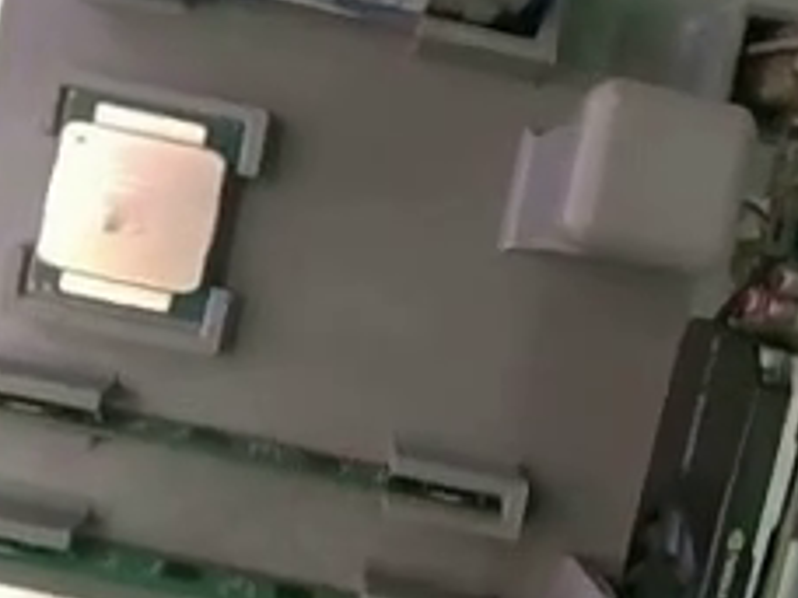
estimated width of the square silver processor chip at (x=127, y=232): 1.7 in
